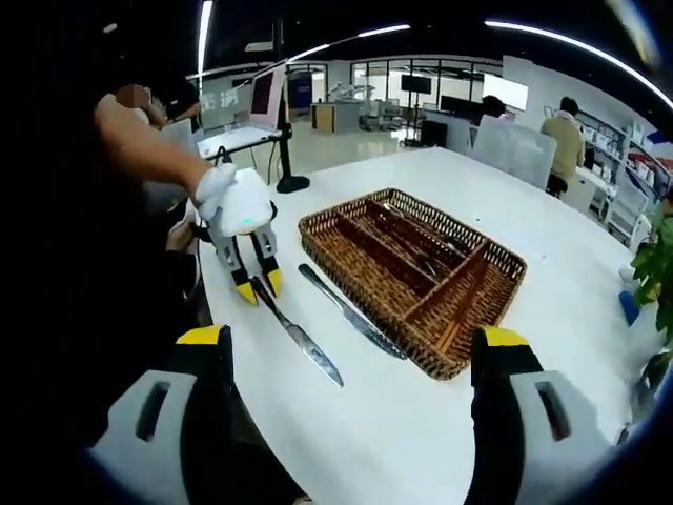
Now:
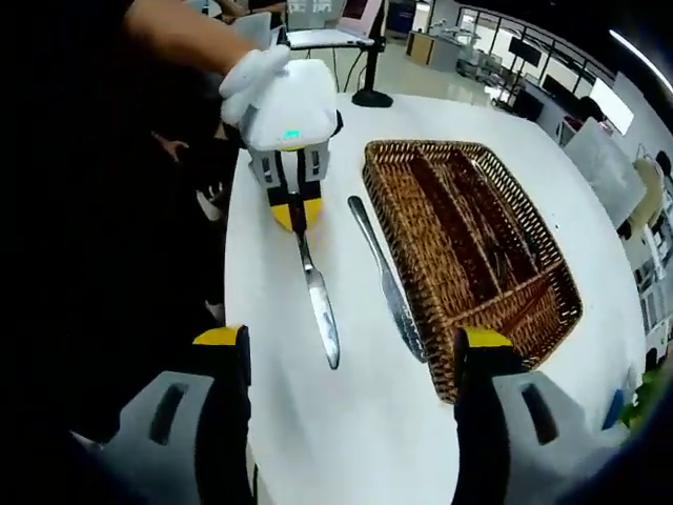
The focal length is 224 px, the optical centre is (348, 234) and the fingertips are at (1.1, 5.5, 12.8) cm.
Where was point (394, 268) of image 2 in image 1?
[350, 303]
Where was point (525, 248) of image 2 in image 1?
[450, 247]
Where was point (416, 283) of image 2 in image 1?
[370, 305]
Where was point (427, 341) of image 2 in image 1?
[398, 341]
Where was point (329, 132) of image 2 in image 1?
[269, 216]
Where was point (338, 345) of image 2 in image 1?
[335, 368]
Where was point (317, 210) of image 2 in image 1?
[278, 280]
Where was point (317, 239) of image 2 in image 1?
[285, 303]
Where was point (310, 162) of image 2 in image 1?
[263, 242]
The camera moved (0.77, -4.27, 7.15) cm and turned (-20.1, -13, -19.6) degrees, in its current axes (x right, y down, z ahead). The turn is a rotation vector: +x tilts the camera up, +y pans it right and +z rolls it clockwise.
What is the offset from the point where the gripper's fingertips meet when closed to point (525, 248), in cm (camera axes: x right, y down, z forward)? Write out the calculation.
In image 1: (450, 247)
Lens distortion: large, but it mostly cancels out here
Corrected for the turn = (450, 247) rotated by (20.1, 13, 19.6) degrees = (523, 214)
Parallax in y = 214 - 248 = -34 px
Pixels from centre = 214 - 234 = -20 px
Depth = (focal length * move down - pixels from centre * move ahead) / parallax = (224 * (-4.27) - (-20) * 7.15) / (-34) = (-956.48 - (-143)) / (-34) = -813.48 / (-34) = 23.9 cm
Right of the camera ~ 24.7 cm
Down from the camera ~ 2.0 cm
Offset = (right, down, depth) - fingertips = (24.7, 2.0, 23.9) - (1.1, 5.5, 12.8) = (23.6, -3.5, 11.1) cm
Would the fingertips close on that exact spot? no
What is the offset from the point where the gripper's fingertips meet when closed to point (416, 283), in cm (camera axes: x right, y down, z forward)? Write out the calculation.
In image 1: (370, 305)
Lens distortion: small
Corrected for the turn = (370, 305) rotated by (20.1, 13, 19.6) degrees = (408, 238)
Parallax in y = 238 - 283 = -45 px
Pixels from centre = 238 - 234 = 4 px
Depth = (focal length * move down - pixels from centre * move ahead) / parallax = (224 * (-4.27) - 4 * 7.15) / (-45) = (-956.48 - 28.6) / (-45) = -985.08 / (-45) = 21.9 cm
Right of the camera ~ 7.1 cm
Down from the camera ~ 5.0 cm
Offset = (right, down, depth) - fingertips = (7.1, 5.0, 21.9) - (1.1, 5.5, 12.8) = (6.0, -0.5, 9.1) cm
Would the fingertips close on that exact spot? no
